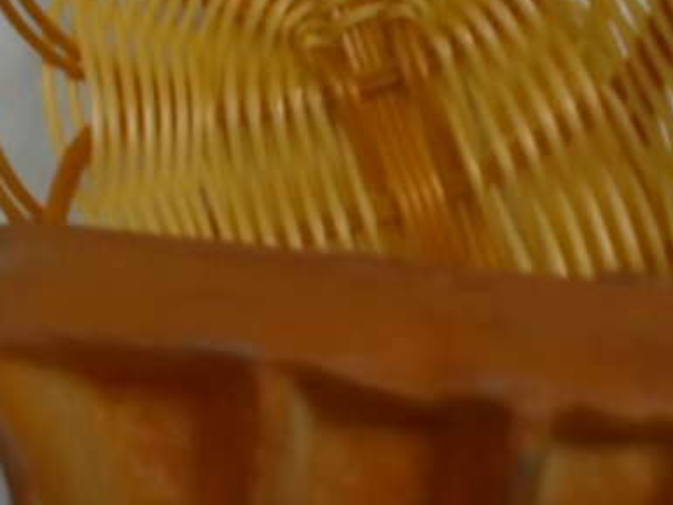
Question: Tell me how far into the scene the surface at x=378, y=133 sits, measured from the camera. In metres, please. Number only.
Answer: 0.188

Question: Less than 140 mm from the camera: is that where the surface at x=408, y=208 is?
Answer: nope

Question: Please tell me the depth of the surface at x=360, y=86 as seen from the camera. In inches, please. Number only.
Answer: 7.5

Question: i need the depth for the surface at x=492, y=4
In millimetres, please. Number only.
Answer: 185

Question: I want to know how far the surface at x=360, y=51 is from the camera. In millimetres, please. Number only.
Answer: 189

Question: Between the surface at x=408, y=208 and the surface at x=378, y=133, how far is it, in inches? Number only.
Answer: 0.6

